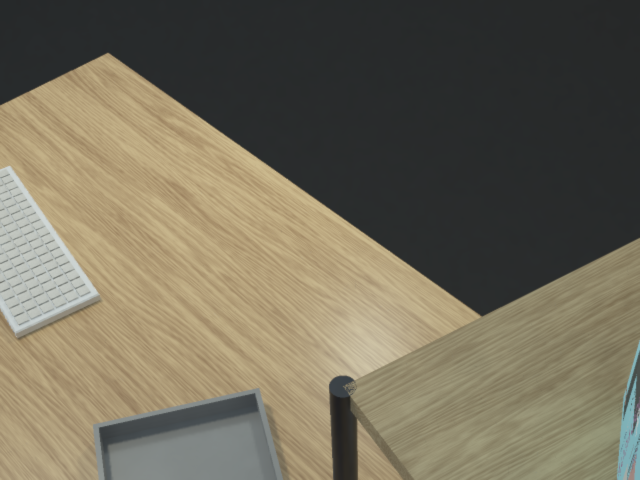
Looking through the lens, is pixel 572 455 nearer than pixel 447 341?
Yes

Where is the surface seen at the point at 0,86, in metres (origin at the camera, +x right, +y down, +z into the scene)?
(-1.046, -0.503, 3.356)

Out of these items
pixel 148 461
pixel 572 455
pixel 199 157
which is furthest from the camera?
pixel 199 157

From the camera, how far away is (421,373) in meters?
0.73

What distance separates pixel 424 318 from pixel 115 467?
18.60 inches

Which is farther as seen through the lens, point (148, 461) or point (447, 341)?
point (148, 461)

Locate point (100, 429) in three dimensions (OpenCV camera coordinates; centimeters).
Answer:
(-28.1, 24.2, 131.0)

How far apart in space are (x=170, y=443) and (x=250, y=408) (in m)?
0.11

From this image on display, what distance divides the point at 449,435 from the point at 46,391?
2.732ft

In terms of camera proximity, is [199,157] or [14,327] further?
[199,157]

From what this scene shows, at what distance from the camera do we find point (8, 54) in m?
3.49

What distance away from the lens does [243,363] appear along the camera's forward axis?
141.1 centimetres

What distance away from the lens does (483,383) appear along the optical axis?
0.73 metres

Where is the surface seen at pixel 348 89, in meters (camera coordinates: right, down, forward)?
(0.091, -0.481, 3.277)

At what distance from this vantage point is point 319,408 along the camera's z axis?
1.35 metres

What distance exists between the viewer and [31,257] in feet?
5.08

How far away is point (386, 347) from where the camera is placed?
142.2 cm

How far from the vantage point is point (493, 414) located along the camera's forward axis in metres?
0.71

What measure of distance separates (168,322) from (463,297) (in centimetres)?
129.2

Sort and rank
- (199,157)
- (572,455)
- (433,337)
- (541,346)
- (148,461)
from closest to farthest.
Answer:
(572,455)
(541,346)
(148,461)
(433,337)
(199,157)

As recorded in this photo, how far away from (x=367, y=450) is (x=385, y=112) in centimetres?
200.1

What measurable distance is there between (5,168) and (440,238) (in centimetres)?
137.2

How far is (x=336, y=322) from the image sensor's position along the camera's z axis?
1458mm
